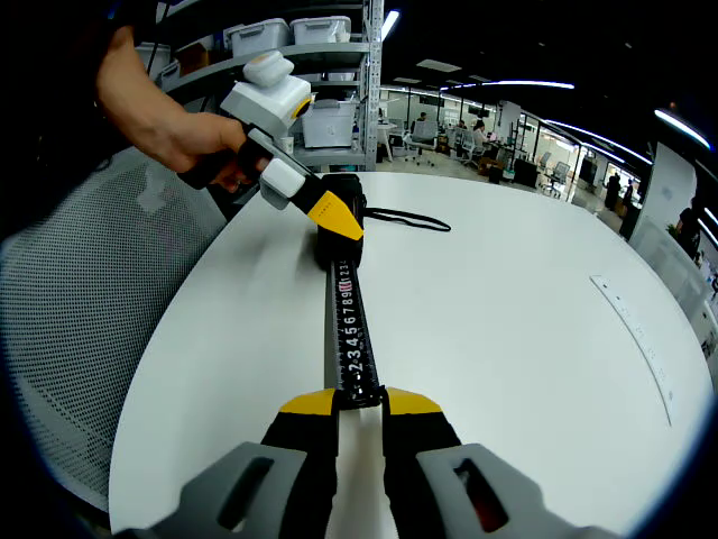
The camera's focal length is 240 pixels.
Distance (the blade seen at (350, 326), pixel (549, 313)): 8.3 in
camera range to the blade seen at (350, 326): 6.0 in
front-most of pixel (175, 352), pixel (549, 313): Pixel (175, 352)
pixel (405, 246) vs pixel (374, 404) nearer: Pixel (374, 404)
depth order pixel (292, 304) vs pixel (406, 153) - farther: Pixel (406, 153)
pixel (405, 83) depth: 178.6 in
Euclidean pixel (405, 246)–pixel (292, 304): 6.0 in
